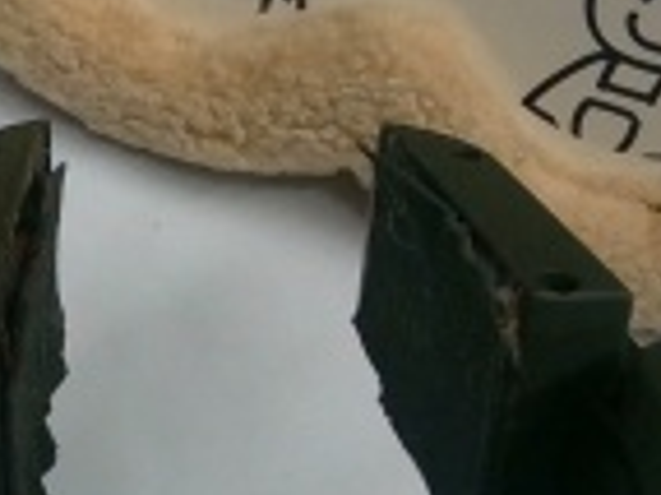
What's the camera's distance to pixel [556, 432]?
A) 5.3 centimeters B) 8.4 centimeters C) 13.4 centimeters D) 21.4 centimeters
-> B
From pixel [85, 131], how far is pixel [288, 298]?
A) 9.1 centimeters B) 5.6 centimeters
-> B
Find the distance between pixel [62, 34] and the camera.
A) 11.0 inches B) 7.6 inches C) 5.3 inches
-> B
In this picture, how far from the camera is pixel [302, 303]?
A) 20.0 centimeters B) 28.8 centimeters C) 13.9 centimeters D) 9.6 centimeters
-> A
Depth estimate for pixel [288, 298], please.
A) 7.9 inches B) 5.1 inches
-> A
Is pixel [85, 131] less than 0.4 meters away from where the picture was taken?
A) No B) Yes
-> B
